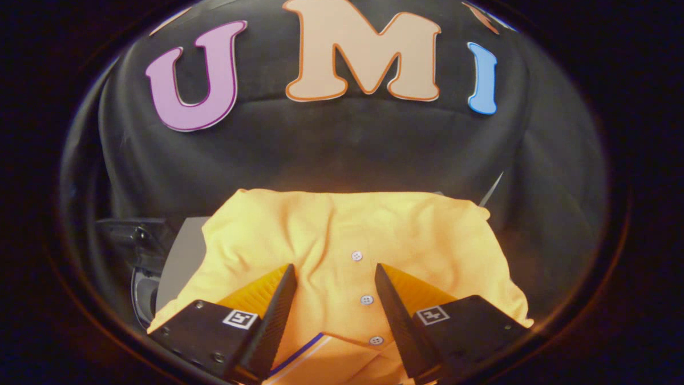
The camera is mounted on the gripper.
**Question:** nearer the camera? point (368, 166) or point (332, 123)
**Answer:** Point (332, 123)

**Question:** nearer the camera? point (290, 135) or point (490, 183)
**Answer:** Point (290, 135)

**Question:** What's the camera's distance to point (410, 87)?
**Answer:** About 391 millimeters

**Question:** Find the distance between point (349, 90) and the camera.
**Answer:** About 380 millimeters

**Question:** I want to know how far point (267, 135) is from the camera.
**Answer:** About 415 millimeters

